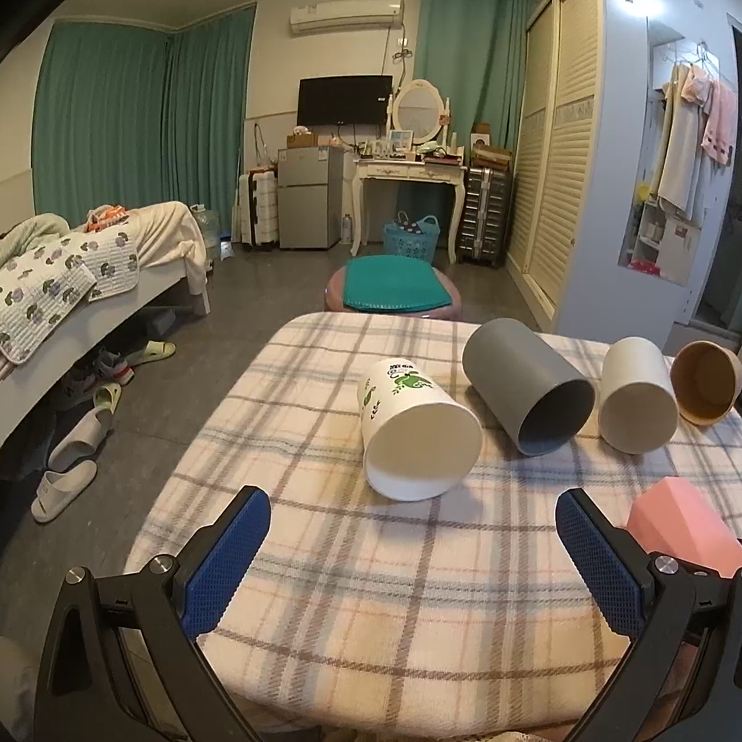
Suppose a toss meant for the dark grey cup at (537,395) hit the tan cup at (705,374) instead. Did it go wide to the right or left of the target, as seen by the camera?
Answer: Right.
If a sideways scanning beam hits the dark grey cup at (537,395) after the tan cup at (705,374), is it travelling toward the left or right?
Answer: Left.
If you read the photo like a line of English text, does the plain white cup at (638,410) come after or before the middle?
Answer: After.
